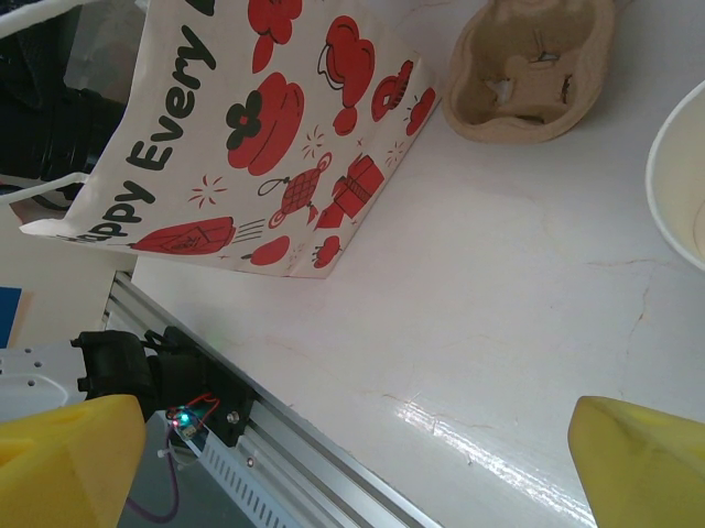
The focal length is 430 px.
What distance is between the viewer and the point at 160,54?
0.625 ft

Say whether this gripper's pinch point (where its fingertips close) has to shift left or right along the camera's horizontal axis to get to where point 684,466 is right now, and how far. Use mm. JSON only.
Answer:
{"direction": "right", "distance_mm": 48}

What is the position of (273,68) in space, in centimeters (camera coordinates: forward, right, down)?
(24.1, -4.3, -10.9)

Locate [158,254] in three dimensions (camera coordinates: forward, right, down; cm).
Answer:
(26.7, -11.9, -0.6)

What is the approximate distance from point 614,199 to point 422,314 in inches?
6.29

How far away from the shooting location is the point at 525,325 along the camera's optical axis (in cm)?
30.4

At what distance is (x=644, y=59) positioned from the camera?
0.280 metres

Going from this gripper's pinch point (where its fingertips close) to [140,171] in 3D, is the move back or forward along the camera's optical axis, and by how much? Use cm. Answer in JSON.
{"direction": "forward", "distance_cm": 12.2}

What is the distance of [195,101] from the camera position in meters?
0.216

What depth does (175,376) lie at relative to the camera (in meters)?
0.475

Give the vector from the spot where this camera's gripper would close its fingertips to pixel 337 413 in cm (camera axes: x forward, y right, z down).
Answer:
(30.3, -1.3, 10.3)

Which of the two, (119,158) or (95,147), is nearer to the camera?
(119,158)

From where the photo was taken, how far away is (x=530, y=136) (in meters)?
0.272

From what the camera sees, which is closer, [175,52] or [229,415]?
[175,52]

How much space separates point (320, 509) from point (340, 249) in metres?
0.241

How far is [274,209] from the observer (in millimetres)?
312

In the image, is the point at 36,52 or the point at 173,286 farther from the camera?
the point at 173,286

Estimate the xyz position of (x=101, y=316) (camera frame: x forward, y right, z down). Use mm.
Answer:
(739, -427, 90)

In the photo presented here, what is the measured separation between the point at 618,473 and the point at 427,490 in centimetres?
28.7

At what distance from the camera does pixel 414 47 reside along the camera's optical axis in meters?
0.402

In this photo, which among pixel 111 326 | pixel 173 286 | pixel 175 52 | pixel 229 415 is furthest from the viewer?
pixel 111 326

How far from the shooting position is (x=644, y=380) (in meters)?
0.256

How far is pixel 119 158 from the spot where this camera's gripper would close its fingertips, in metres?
0.177

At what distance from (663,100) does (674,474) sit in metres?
0.288

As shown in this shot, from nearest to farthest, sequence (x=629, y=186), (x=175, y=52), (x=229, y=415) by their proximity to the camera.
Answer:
(x=175, y=52) < (x=629, y=186) < (x=229, y=415)

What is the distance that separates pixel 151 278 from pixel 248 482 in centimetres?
35.1

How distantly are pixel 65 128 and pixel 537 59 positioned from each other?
1.032 ft
